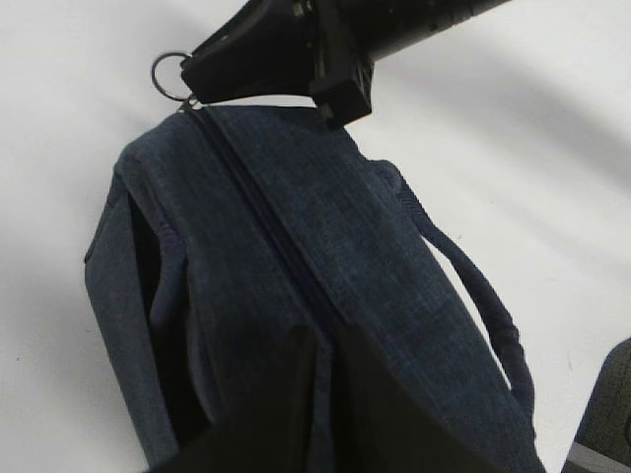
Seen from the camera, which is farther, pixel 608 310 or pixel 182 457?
pixel 608 310

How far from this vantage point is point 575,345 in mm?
372

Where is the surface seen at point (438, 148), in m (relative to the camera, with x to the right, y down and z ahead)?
(0.104, -0.061, 0.411)

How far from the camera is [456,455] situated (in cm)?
6.7

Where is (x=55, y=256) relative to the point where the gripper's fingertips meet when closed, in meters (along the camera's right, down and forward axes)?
(-0.185, -0.010, 0.224)

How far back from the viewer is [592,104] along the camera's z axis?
446mm

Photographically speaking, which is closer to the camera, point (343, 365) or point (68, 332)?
point (343, 365)

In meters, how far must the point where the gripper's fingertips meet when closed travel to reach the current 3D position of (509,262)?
0.306

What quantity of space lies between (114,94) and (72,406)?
0.232m

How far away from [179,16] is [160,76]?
0.203ft

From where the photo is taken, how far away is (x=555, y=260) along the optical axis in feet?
1.287

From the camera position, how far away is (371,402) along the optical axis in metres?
0.082

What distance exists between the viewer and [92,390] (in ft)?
1.048

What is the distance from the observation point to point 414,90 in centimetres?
42.7

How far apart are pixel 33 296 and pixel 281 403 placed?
31.5 centimetres

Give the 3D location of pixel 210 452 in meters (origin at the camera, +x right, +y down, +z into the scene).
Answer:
(-0.014, 0.031, 0.066)

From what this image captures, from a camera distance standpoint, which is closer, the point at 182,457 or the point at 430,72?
the point at 182,457

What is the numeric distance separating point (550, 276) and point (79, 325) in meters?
0.351

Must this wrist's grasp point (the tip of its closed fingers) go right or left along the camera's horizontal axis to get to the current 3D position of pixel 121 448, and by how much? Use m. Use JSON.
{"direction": "left", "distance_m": 0.125}

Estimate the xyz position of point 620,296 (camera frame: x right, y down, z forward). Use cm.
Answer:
(24.3, 6.0, 39.0)

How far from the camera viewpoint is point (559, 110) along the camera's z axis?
0.439m

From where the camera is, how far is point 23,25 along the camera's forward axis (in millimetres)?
400

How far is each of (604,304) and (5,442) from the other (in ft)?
1.429

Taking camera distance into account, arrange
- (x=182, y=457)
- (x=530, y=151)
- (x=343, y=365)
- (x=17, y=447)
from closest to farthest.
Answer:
(x=182, y=457), (x=343, y=365), (x=17, y=447), (x=530, y=151)

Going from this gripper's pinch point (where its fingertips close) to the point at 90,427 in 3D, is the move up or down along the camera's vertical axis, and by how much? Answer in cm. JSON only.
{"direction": "down", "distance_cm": 9.7}

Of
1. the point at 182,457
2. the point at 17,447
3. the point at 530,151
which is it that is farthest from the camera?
the point at 530,151

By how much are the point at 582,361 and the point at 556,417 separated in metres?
0.048
